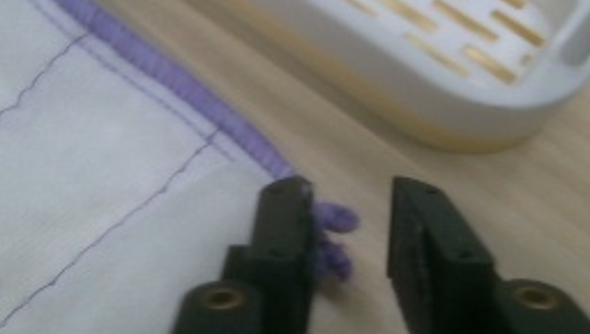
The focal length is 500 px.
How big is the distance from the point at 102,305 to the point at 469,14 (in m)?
0.130

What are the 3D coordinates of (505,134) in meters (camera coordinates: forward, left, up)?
(0.135, -0.057, 0.009)

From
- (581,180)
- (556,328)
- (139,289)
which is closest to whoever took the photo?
(556,328)

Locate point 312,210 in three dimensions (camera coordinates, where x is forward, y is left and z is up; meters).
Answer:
(0.094, -0.003, -0.008)

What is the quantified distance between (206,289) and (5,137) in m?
0.097

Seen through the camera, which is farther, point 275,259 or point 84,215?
point 84,215

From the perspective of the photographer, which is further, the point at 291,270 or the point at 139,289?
the point at 139,289

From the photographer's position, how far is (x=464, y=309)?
0.235 ft

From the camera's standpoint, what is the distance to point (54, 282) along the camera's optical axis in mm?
121

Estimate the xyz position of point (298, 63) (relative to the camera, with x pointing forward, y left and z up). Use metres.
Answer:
(0.153, -0.001, 0.031)

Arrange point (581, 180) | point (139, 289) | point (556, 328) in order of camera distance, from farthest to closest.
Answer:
point (581, 180) → point (139, 289) → point (556, 328)

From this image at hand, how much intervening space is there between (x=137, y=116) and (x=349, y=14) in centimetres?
6.4

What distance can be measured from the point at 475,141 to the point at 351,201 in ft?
0.125

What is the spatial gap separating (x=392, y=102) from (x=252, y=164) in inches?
1.66

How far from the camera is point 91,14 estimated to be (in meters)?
0.153

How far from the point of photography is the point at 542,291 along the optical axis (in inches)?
2.68

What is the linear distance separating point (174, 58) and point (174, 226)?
53 millimetres

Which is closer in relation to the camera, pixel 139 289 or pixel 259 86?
pixel 139 289

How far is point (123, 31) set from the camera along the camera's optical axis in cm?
15.1

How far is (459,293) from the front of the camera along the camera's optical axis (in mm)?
71

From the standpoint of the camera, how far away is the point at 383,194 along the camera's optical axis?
0.451 ft

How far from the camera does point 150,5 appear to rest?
159 millimetres

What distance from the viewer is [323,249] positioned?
124mm
